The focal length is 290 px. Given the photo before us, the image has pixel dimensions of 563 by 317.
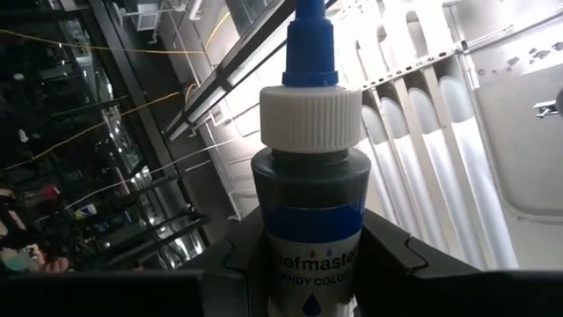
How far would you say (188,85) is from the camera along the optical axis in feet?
15.445

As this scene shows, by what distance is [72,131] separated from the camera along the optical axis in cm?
382.2

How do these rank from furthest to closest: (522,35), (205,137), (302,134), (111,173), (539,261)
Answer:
(205,137), (111,173), (539,261), (522,35), (302,134)

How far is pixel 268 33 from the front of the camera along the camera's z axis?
59.08 inches

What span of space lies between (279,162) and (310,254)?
0.026 metres

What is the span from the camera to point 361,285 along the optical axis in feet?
0.269

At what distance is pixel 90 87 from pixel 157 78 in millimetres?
965

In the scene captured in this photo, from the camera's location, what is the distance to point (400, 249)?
0.219ft

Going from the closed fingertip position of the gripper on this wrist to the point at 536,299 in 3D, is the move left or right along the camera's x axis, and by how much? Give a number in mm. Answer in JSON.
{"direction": "right", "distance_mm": 22}

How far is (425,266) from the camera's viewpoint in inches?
2.32

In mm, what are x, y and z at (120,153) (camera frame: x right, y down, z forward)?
(-2384, -112, 4157)

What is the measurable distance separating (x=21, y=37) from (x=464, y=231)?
17.100 ft

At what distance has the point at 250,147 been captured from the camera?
3.998 m

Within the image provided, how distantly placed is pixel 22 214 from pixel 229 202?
3.745 meters

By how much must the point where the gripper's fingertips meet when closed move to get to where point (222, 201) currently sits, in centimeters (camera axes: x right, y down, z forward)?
(-109.9, 69.0, 496.7)

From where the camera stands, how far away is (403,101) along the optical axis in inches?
55.79

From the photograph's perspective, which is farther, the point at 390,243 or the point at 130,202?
the point at 130,202

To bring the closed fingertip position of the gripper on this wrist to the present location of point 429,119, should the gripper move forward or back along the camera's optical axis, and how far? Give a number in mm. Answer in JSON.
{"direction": "forward", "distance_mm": 1238}

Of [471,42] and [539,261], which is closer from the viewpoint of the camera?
[471,42]

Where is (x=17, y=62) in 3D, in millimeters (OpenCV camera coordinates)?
(-3373, -1245, 3577)

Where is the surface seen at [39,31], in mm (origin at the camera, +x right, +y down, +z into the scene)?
(-3251, -1731, 3756)

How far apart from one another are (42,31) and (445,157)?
4.990 metres

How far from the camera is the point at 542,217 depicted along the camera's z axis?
62.42 inches

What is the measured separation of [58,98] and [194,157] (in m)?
2.009

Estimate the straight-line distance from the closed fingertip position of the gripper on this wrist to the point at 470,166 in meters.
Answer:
1.440

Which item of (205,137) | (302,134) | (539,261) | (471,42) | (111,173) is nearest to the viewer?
(302,134)

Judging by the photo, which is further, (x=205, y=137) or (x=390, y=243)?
(x=205, y=137)
